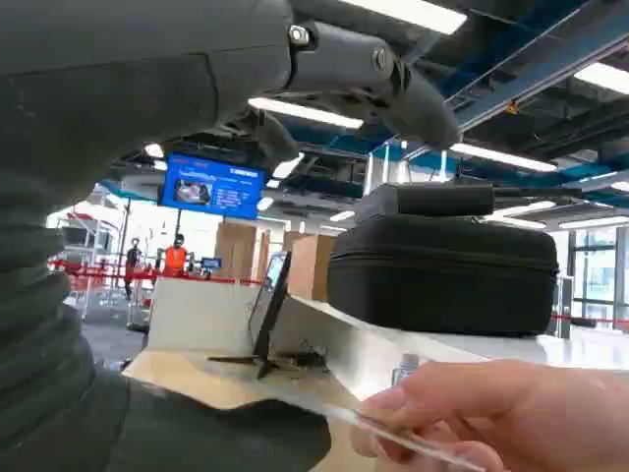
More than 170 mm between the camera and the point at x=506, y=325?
Yes

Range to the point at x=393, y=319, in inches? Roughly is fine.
16 in

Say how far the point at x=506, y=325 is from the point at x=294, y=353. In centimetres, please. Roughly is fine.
96 cm

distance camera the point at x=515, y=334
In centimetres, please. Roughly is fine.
41 cm

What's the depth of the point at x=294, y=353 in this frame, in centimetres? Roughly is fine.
128 cm

